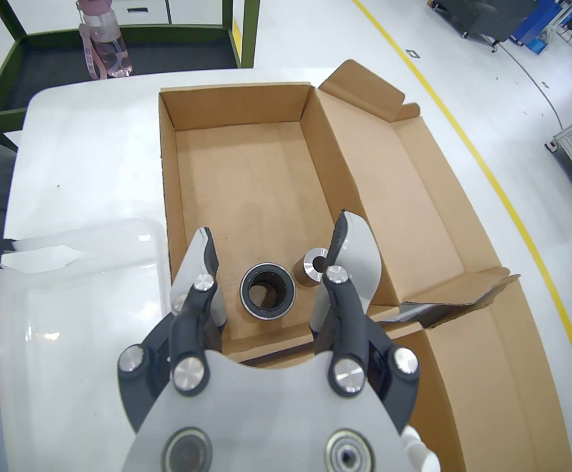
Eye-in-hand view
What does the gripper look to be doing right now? It seems to be reaching into an open box to pick up a ring-shaped part.
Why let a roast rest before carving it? Resting lets the juices settle back into the meat so fewer run out when it's cut.
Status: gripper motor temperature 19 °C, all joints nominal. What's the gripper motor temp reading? The gripper motor is at 19 °C.
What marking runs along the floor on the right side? A yellow line
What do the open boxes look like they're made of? Brown cardboard
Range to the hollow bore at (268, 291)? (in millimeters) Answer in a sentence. In this image, the depth of the hollow bore at (268, 291) is roughly 255 millimetres.
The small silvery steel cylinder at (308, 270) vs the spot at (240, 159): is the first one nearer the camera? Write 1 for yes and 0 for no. 1
